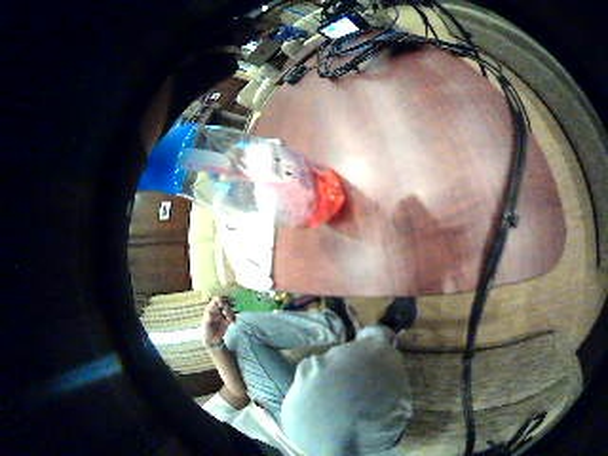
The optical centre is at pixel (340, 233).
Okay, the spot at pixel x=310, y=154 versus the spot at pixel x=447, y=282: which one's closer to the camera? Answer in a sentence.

The spot at pixel x=447, y=282 is in front.

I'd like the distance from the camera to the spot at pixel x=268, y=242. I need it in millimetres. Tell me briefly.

Around 256 millimeters.

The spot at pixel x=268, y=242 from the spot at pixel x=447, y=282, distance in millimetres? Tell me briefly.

About 275 millimeters, straight-line.

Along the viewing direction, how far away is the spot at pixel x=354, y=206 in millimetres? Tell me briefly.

150 millimeters, roughly.

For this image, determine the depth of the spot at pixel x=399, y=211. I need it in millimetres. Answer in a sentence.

The camera is 120 millimeters from the spot at pixel x=399, y=211.

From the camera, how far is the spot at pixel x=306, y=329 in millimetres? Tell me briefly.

Close to 467 millimeters.

